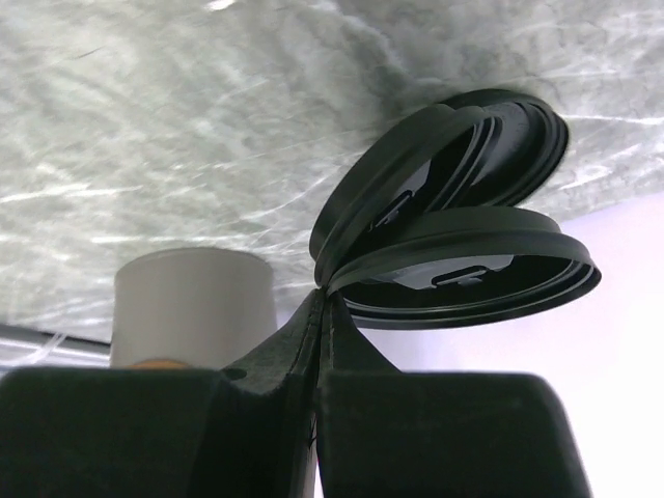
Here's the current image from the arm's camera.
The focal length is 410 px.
How far back from the lens is the spot at x=348, y=234, in cm? Answer in JSON.
Answer: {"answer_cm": 13.8}
What is the distance between the camera and the spot at x=185, y=482, in cm? Answer in JSON.
Answer: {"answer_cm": 2.9}
Could you estimate how far the spot at x=259, y=367 is from the camera, in cm? Answer in JSON.
Answer: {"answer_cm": 7.7}
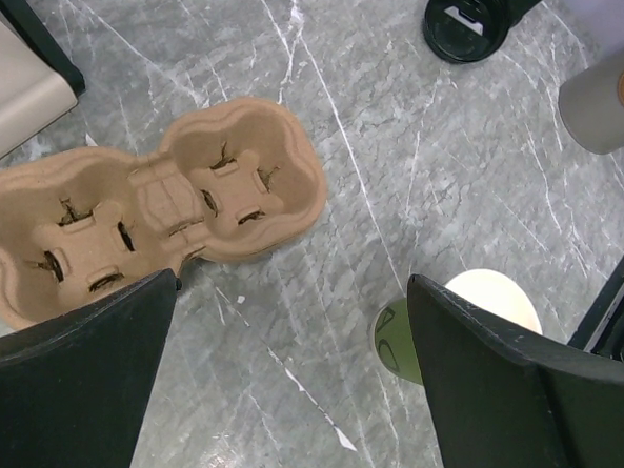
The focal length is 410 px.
How far back from the lens is the spot at x=574, y=108, in cm? Answer in JSON.
Answer: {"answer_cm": 48.6}
What is the distance between the camera and the spot at x=606, y=156, in cm? Answer in JSON.
Answer: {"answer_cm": 51.1}
Could you estimate how far the spot at x=550, y=346 is from the camera, in cm? Answer in JSON.
Answer: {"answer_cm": 8.4}
